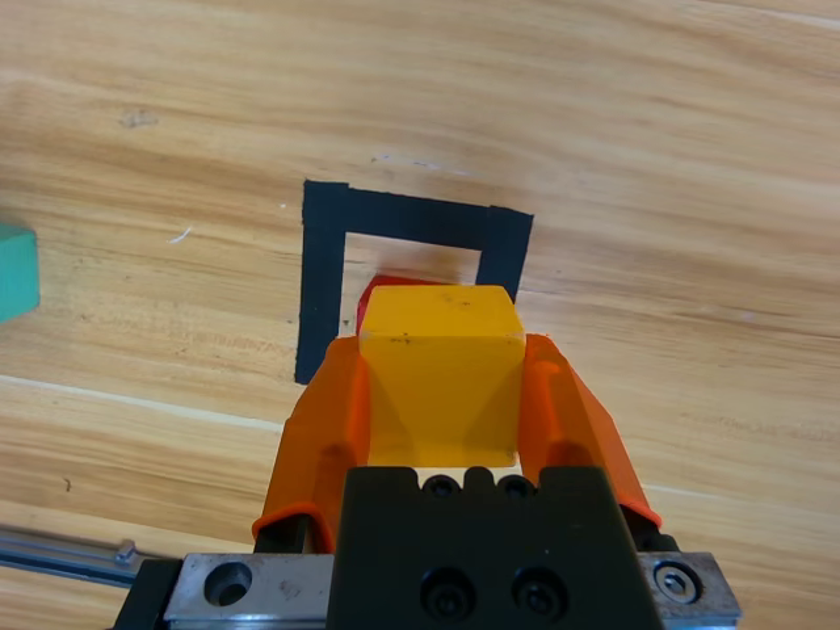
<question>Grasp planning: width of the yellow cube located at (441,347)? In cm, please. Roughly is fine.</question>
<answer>4</answer>
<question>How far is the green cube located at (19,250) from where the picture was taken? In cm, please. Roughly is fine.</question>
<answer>24</answer>
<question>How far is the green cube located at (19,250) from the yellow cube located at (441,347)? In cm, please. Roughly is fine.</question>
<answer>23</answer>
